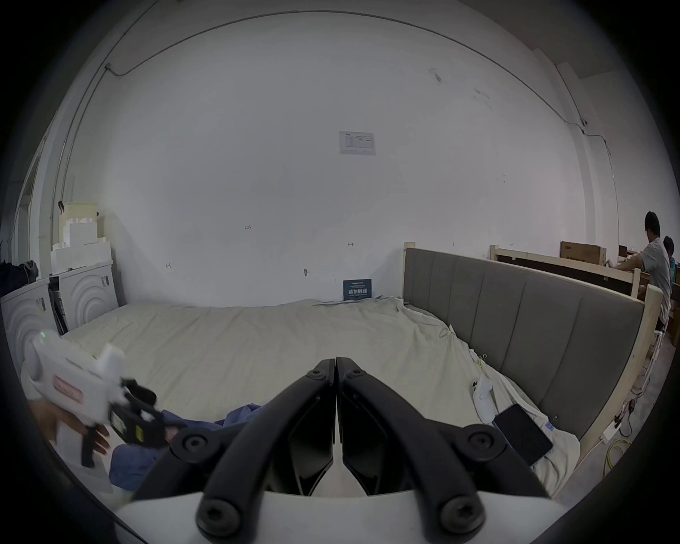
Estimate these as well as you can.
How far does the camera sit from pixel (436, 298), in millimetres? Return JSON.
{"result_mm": 784}

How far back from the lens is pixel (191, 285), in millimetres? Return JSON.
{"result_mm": 1103}

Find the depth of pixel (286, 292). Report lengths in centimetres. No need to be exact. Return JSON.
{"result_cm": 119}

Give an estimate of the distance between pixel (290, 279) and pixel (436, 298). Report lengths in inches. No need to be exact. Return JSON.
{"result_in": 32}

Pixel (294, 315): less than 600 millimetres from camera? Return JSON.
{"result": false}

